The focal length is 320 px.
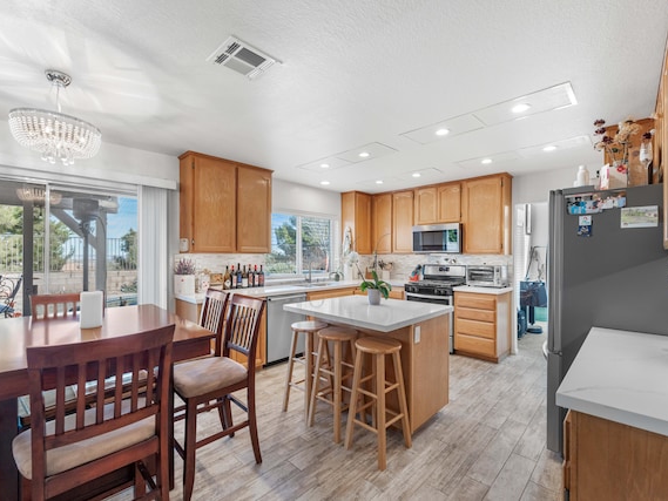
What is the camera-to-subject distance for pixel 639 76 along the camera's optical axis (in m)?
1.88

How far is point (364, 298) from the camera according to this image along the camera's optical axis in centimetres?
312

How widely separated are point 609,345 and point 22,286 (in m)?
4.31

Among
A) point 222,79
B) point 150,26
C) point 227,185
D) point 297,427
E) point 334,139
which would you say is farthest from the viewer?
point 227,185

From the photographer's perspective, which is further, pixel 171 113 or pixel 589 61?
pixel 171 113

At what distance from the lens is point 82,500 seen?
1.54 m

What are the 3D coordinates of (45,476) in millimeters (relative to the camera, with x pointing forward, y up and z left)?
(1197, -806, 1025)

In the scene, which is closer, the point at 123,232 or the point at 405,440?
the point at 405,440

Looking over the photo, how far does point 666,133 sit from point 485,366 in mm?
3036

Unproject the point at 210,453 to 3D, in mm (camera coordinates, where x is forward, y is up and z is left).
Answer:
(2174, -1338, 809)

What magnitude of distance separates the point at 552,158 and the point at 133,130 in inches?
168

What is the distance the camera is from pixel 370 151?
135 inches

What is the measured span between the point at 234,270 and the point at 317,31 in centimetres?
313

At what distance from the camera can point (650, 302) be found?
1.67 meters

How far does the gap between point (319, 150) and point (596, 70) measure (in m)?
2.33

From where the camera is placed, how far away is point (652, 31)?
4.93ft

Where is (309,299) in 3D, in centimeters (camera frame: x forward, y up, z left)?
(415, -63, 31)

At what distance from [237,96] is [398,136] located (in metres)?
1.45

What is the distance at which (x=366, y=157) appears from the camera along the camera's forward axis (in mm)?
3646

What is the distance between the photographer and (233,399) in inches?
87.9

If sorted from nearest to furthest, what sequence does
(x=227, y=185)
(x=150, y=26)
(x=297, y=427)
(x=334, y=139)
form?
(x=150, y=26) < (x=297, y=427) < (x=334, y=139) < (x=227, y=185)

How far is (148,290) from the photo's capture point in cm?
359

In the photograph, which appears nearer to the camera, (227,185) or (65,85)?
(65,85)
